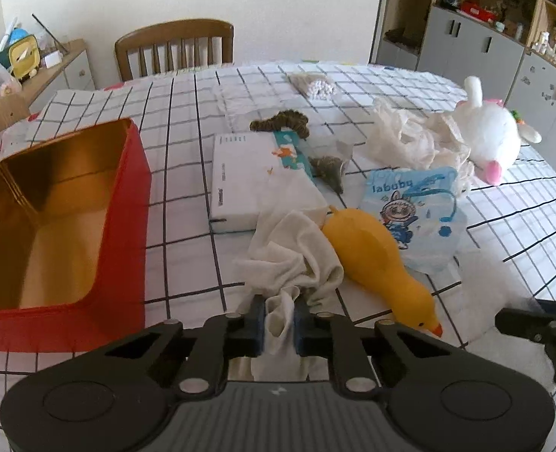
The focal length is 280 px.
**Question:** What depth would a depth sensor at the camera report for the spot at pixel <247, 41> (mm)?
**Answer:** That's 990 mm.

**Question:** Camera distance of the spot at pixel <457, 319> (mm)?
**Answer:** The spot at pixel <457, 319> sits about 171 mm away.

**Question:** Work out which of the spot at pixel <149, 234> and the spot at pixel <415, 33> is closer to the camera.
**Answer:** The spot at pixel <149, 234> is closest.

**Question:** Estimate the real-world distance between the spot at pixel <349, 37> and the spot at pixel <247, 41>. Measure in mm.
**Answer:** Approximately 487 mm.

**Question:** What's the range from the camera to the spot at pixel <243, 51> (mm)?
**Answer:** 1019 mm or so.

